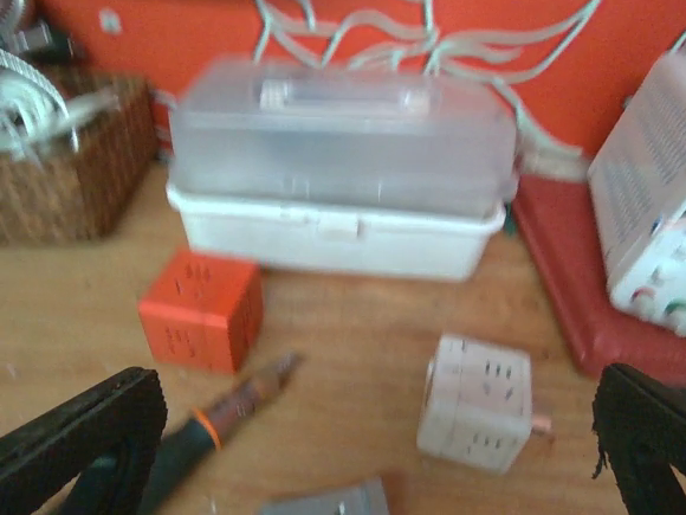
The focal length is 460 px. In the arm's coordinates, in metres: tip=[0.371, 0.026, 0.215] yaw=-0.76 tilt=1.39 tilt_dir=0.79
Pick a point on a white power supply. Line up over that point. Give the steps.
White power supply: at (674, 168)
Spot straight below the gripper: below the image
Offset right in the image ≈ 0.205 m
Offset up in the image ≈ 0.217 m
Image right, in the arm's axes = (cos(yaw), sin(yaw)) = (cos(-0.76), sin(-0.76)) = (0.725, -0.689)
Image up, in the arm's axes = (-sin(yaw), cos(yaw)) = (0.689, 0.725)
Move = offset right · image right + offset up · image up = 0.205 · (0.725, -0.689) + 0.217 · (0.689, 0.725) = (0.298, 0.016) m
Target = tip + move = (0.371, 0.026) + (0.298, 0.016) = (0.669, 0.042) m
Length of the move = √(0.298² + 0.016²) = 0.298 m
Lined up already (within 0.02 m)? 0.298 ≥ 0.02, so no
